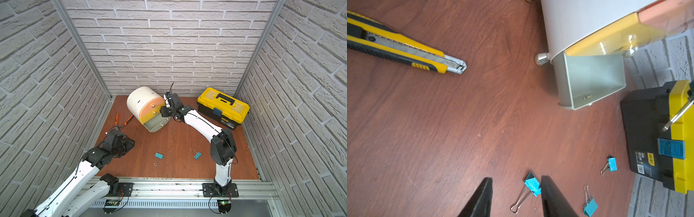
How big is the gap between the gripper tips and the knife at 403,48, in cm? Tell me briefly.
19cm from the fingertips.
